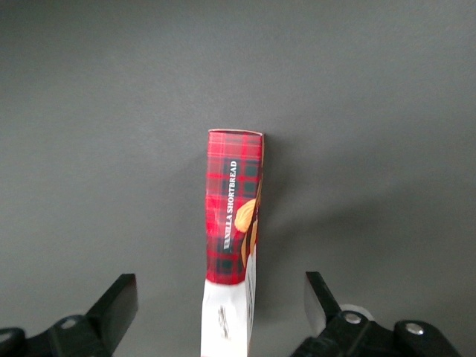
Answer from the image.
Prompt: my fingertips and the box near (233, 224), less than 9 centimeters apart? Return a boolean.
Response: true

